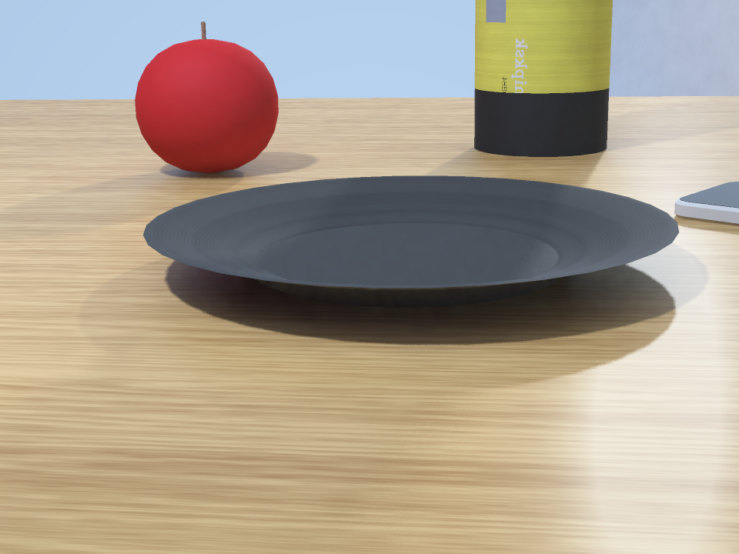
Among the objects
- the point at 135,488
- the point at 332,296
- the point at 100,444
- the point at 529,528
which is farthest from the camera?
the point at 332,296

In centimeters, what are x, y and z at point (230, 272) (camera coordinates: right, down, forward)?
(-4.4, -0.1, 34.9)

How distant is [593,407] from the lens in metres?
0.281

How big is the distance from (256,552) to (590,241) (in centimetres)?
24.6

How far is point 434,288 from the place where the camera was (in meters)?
0.330

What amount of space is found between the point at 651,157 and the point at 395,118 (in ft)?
0.913

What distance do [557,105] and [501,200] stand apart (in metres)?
0.215

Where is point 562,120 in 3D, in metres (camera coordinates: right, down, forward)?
(0.121, -0.098, 0.687)

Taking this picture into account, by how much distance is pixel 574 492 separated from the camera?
234 mm

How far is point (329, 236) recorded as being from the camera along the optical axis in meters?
0.462

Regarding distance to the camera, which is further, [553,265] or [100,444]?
[553,265]

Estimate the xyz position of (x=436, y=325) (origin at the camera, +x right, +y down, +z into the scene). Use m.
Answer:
(0.022, 0.015, 0.352)

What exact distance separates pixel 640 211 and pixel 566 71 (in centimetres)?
26.3

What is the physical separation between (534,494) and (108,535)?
0.089 meters

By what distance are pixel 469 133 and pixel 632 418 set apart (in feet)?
1.820

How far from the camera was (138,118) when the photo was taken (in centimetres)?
63.4

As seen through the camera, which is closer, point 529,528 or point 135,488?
point 529,528

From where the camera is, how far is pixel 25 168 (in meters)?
0.681

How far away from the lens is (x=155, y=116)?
0.618 meters

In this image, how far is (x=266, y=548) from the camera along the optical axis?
213 millimetres

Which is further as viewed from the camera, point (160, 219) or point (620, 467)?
point (160, 219)

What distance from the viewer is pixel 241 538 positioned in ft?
0.712

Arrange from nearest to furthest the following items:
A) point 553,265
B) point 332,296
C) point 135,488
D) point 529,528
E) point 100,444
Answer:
point 529,528 → point 135,488 → point 100,444 → point 332,296 → point 553,265
